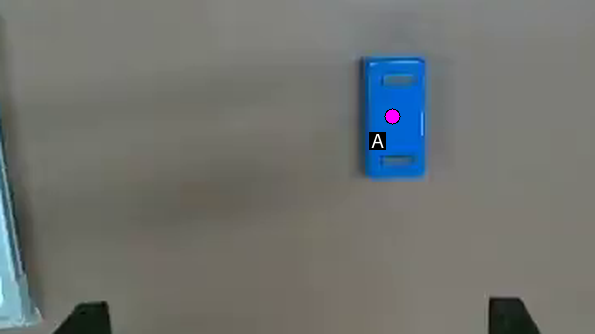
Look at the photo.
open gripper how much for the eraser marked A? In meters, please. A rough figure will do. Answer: 0.06 meters
